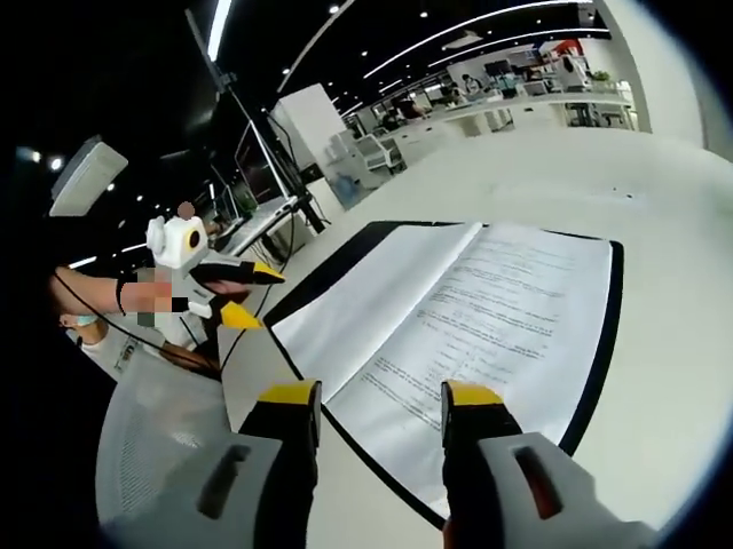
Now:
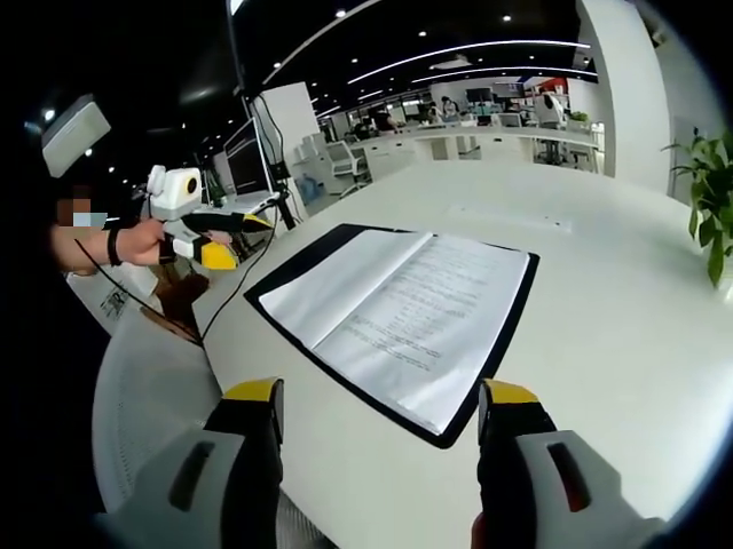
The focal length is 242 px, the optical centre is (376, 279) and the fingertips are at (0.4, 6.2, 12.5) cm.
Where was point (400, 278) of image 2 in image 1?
[443, 296]
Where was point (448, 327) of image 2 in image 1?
[516, 377]
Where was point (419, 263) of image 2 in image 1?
[468, 270]
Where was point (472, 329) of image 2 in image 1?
[554, 374]
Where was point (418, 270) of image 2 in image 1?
[467, 281]
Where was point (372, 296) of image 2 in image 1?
[405, 327]
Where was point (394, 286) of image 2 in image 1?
[435, 309]
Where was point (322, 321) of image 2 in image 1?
[340, 362]
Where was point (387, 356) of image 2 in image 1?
[423, 426]
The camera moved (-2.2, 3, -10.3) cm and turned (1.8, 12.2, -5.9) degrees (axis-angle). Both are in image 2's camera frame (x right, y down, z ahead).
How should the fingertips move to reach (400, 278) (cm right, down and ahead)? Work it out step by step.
Same point in image 1: (443, 296)
Lens distortion: small
Without the rotation = (443, 296) rotated by (-1.8, -12.2, 5.9) degrees = (388, 307)
Shift in y = 307 - 278 = 29 px
Pixels from centre = 307 - 279 = 28 px
Depth = (focal length * move down - pixels from centre * move ahead) / shift = (242 * 3 - 28 * (-10.3)) / 29 = (726 - (-288.4)) / 29 = 1014.4 / 29 = 35.0 cm
Right of the camera = (x - centre x) * depth / focal length = (400 - 376) * 35.0 / 242 = 3.5 cm
Down from the camera = (y - centre y) * depth / focal length = (278 - 279) * 35.0 / 242 = -0.1 cm
Offset = (right, down, depth) - fingertips = (3.5, -0.1, 35.0) - (0.4, 6.2, 12.5) = (3.1, -6.3, 22.5) cm
Would closing now pinch that exact spot? no
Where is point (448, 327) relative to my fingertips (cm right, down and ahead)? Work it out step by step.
Same point in image 1: (516, 377)
Lens distortion: too large to triangulate
Depth ~ 26.3 cm
Right of the camera ~ 8.2 cm
Down from the camera ~ 5.5 cm
Offset = (right, down, depth) - fingertips = (8.2, 5.5, 26.3) - (0.4, 6.2, 12.5) = (7.8, -0.7, 13.8) cm
Would closing now pinch that exact spot? no
